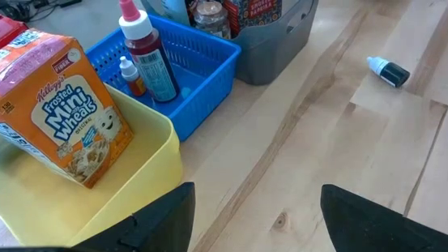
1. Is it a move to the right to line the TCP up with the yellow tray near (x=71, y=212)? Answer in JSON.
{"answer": false}
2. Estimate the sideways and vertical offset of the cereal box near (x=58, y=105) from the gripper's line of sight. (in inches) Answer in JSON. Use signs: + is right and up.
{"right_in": -5.6, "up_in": 0.7}
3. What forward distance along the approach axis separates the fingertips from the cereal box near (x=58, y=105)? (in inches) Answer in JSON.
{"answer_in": 3.8}
